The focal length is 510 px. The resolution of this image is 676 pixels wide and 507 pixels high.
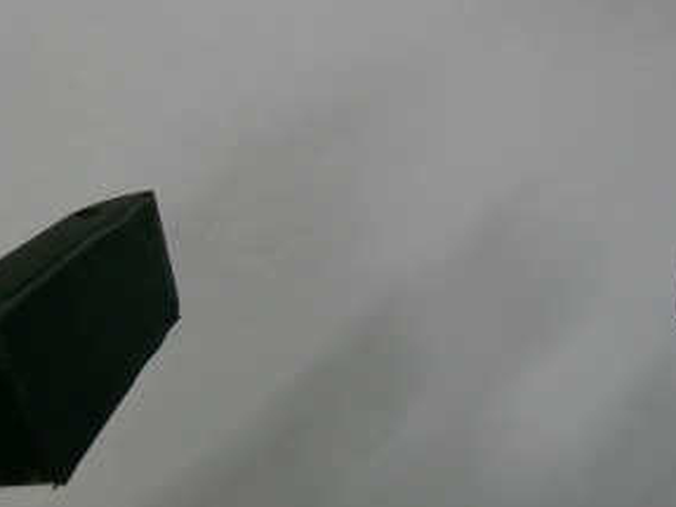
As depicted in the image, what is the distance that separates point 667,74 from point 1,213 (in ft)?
0.787

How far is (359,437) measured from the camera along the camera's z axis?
14.1cm

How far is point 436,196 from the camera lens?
0.552 ft

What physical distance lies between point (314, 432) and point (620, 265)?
0.351 ft

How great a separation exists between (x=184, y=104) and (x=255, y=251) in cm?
6.5

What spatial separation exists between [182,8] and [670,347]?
0.701 ft

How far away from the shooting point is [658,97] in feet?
0.580

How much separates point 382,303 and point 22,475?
0.105 metres

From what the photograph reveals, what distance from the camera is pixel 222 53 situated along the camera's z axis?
19.9 cm

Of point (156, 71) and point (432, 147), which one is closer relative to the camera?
point (432, 147)

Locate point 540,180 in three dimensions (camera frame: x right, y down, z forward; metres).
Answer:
(0.069, -0.025, 0.167)

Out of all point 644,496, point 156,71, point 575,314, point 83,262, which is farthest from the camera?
point 156,71

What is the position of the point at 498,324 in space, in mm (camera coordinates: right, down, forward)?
(48, 21, 150)

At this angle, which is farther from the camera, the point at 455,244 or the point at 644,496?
the point at 455,244

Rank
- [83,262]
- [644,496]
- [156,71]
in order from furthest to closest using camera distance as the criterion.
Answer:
[156,71], [644,496], [83,262]

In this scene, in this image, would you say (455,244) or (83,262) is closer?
(83,262)

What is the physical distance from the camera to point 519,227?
0.530ft

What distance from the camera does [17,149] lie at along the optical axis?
0.619ft

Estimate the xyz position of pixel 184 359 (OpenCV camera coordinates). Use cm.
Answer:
(-4.4, 3.1, 15.4)

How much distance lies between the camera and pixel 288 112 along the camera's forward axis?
0.186 metres

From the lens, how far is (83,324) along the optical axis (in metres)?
0.070

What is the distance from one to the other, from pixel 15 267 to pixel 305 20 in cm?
16.6

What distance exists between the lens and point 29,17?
0.213 metres
